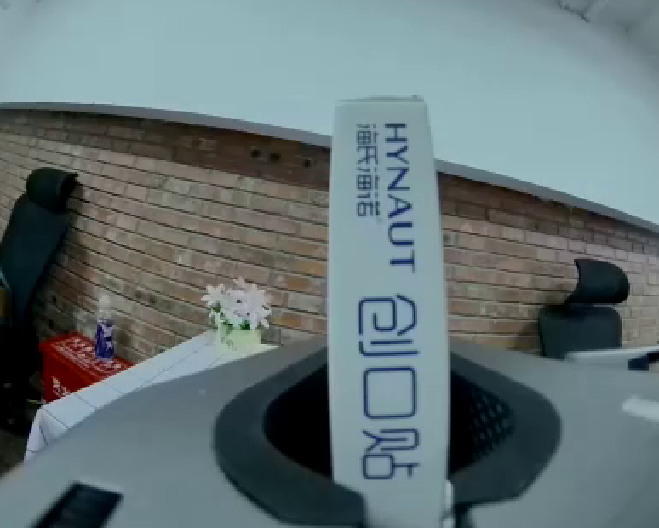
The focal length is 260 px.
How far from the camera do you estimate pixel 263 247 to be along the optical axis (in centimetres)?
87.3

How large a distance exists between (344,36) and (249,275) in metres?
0.94

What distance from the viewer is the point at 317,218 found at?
865 mm

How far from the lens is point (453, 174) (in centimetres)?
79.1

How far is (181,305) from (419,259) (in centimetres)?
99.8

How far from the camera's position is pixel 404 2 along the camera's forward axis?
70.6 cm

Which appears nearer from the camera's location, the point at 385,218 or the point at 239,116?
the point at 385,218

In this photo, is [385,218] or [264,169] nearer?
[385,218]

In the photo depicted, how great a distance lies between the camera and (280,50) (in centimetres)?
73.1

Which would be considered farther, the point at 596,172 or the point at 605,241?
the point at 605,241

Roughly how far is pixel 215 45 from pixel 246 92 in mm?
302

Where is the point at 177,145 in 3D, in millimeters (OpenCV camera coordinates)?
(-611, -432, 886)

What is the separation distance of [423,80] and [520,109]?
0.41 meters

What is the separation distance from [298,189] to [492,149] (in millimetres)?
697

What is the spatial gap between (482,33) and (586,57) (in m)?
0.73

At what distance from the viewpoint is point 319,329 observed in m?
0.86

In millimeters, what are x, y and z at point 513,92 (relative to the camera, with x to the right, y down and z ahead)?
(711, -648, 693)

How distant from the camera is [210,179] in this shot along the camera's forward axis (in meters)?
0.88

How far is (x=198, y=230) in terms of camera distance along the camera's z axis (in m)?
0.88

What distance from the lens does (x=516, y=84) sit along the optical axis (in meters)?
0.69

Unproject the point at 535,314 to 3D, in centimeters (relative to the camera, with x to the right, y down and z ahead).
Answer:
(79.3, 23.7, 83.3)
